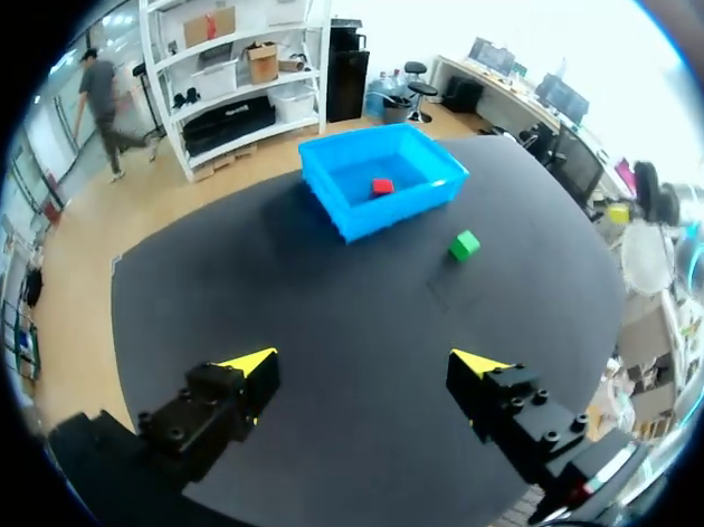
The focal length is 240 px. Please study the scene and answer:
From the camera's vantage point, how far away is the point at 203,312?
0.264 meters

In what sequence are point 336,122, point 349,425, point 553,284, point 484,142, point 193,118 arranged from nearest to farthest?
point 349,425 < point 553,284 < point 484,142 < point 193,118 < point 336,122

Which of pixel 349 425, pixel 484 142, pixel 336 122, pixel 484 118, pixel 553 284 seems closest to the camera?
pixel 349 425

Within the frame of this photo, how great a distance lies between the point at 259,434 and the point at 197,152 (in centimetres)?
177.9

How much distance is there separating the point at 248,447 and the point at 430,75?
3038 millimetres

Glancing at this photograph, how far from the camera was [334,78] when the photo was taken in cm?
142.4

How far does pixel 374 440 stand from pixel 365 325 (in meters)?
0.139

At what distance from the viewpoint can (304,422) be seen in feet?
0.695

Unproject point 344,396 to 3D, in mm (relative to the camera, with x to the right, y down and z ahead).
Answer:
(-9, 147, 230)

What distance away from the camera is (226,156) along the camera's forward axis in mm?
1443

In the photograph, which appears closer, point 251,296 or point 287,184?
point 251,296

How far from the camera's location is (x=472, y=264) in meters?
0.325

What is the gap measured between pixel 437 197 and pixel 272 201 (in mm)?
267

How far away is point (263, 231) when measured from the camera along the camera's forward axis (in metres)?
0.331

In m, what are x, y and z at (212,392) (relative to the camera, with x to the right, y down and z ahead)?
(-0.054, 0.049, 0.069)

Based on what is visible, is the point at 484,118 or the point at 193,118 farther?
the point at 484,118

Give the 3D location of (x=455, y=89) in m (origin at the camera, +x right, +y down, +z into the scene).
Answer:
(1.149, -2.003, 1.951)

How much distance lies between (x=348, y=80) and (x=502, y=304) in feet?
6.432

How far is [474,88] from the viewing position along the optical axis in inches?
76.24

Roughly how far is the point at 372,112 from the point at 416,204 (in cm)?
202.3

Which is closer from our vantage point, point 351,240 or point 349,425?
point 349,425

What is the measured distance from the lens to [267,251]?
314 millimetres

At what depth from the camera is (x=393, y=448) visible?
0.200 m
